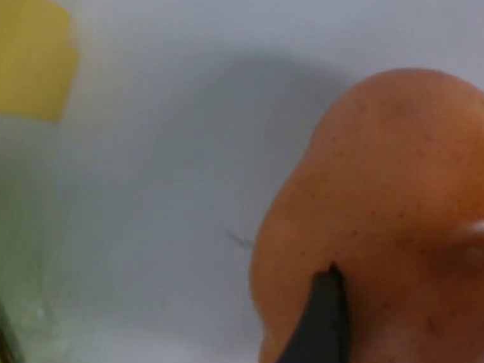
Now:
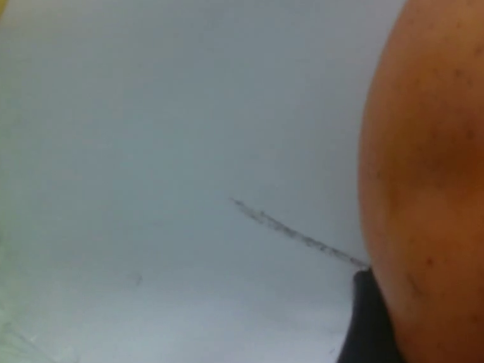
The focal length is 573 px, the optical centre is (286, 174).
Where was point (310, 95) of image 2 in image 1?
[264, 152]
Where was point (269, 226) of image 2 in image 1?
[243, 249]
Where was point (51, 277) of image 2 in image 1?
[85, 305]
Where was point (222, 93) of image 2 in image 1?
[204, 156]
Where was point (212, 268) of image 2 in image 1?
[204, 285]
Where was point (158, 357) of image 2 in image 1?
[167, 361]
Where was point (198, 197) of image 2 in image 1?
[191, 232]
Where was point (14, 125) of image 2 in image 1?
[58, 192]
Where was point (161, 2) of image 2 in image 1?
[159, 98]
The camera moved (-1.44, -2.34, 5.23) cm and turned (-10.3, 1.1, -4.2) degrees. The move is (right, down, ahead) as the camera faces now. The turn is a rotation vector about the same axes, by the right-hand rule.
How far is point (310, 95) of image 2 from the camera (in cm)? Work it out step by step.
Match in image 1: (264, 152)
Lens distortion: small
With the camera's turn undone = (264, 152) rotated by (10.3, -1.1, 4.2) degrees = (258, 45)
Disparity in x = 258 − 310 = -52 px
Pixels from centre = 258 − 286 = -28 px
Depth = (focal length × move right − pixels from centre × move ahead) / disparity = (573 × (-1.44) − (-28) × 5.23) / (-52) = (-825.12 − (-146.44)) / (-52) = -678.68 / (-52) = 13.1 cm
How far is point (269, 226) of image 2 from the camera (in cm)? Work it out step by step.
Match in image 1: (243, 249)
Lens distortion: small
With the camera's turn undone = (243, 249) rotated by (10.3, -1.1, 4.2) degrees = (231, 142)
Disparity in y = 142 − 226 = -84 px
Pixels from centre = 142 − 174 = -32 px
Depth = (focal length × move down − pixels from centre × move ahead) / disparity = (573 × (-2.34) − (-32) × 5.23) / (-84) = (-1340.82 − (-167.36)) / (-84) = -1173.46 / (-84) = 14.0 cm
